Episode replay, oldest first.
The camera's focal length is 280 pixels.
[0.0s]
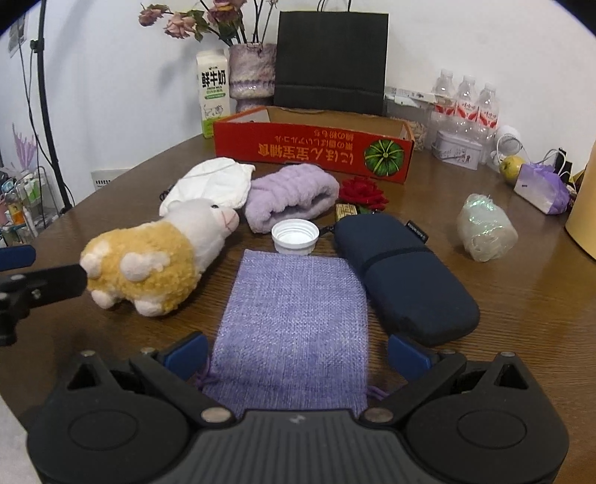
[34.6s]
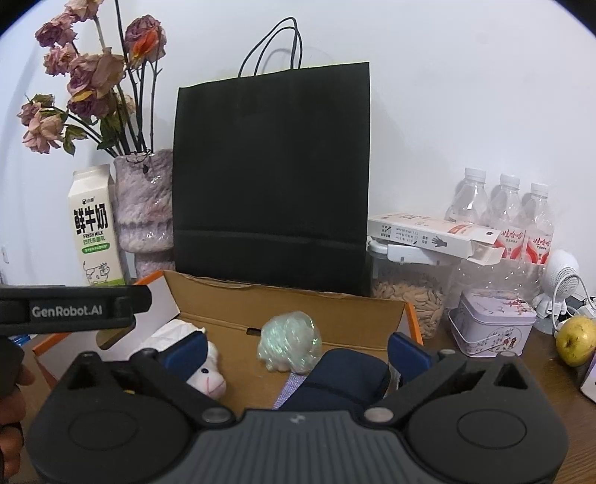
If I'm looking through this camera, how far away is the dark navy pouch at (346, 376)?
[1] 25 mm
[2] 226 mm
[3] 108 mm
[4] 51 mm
[2]
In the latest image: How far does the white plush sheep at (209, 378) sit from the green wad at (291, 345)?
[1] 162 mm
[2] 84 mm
[2]
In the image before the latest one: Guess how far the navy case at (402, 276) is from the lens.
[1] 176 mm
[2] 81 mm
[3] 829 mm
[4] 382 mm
[1]
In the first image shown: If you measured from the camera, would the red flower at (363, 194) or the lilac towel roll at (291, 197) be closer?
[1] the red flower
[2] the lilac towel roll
[2]
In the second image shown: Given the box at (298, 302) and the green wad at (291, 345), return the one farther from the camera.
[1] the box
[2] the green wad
[1]
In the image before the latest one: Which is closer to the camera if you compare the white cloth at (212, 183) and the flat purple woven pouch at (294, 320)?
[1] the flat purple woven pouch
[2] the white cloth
[1]
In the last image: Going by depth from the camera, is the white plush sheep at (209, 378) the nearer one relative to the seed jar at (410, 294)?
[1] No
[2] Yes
[2]
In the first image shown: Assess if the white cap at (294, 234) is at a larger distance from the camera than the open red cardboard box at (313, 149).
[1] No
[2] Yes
[1]
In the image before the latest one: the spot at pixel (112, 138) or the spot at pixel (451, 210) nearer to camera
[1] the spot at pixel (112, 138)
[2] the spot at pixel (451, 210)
[2]
